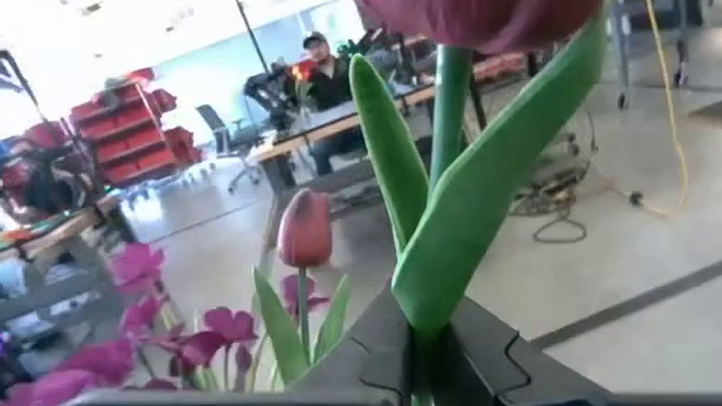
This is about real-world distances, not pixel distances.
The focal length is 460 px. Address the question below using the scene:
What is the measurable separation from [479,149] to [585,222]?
2.531 metres

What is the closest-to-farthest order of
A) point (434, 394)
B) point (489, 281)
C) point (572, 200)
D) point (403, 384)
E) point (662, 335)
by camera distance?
point (403, 384) → point (434, 394) → point (662, 335) → point (489, 281) → point (572, 200)

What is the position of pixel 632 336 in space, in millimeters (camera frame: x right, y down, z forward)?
(970, 476, 1563)

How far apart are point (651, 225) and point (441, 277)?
2.445m

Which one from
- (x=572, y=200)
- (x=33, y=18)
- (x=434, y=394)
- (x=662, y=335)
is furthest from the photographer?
(x=33, y=18)

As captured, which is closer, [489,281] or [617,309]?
[617,309]

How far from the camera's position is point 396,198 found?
9.4 cm

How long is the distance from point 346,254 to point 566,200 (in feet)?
4.555

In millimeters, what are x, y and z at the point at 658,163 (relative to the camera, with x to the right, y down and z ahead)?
(1752, -233, 2611)

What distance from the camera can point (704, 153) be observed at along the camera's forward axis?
8.285ft

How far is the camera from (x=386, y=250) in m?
2.815

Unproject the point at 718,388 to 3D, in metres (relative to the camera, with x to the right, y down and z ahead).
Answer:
(1.064, 0.551, 1.284)

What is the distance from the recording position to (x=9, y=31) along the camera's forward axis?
3755mm

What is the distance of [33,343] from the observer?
308.5cm

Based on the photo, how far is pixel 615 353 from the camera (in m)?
1.529

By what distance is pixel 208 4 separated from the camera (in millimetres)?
3999

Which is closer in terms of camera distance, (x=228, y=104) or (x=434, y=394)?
(x=434, y=394)

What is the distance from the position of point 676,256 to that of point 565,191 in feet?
2.983

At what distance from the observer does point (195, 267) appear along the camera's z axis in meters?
3.484

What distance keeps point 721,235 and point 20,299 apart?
3.700m

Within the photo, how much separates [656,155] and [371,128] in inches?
125.36

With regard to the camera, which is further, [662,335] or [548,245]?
[548,245]

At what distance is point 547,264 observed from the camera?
6.938 feet
